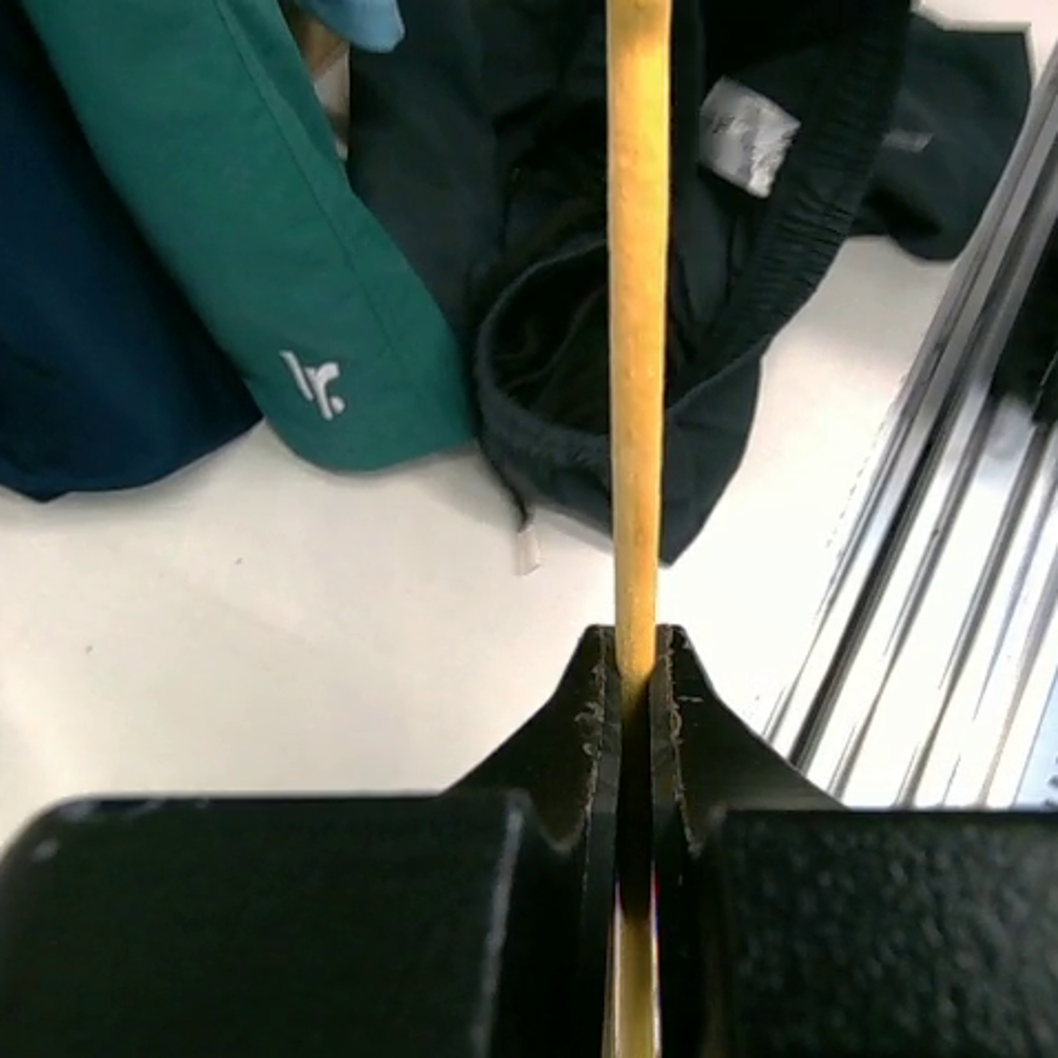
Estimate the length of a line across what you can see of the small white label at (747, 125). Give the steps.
Actual span ≈ 4.2 cm
Edge pixels: (722, 176), (763, 95)
Apparent span = sqrt((763 - 722)^2 + (176 - 95)^2) = 91 px
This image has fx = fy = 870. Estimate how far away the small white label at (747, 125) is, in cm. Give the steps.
Distance from the camera = focal length * actual span / apparent span = 870 * 4.2 / 91 = 40.2 cm
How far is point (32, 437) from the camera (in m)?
0.345
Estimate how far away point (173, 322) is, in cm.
32.7
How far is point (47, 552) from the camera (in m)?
0.374
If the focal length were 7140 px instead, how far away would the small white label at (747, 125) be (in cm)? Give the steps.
Distance from the camera = focal length * actual span / apparent span = 7140 * 4.2 / 91 = 329.5 cm
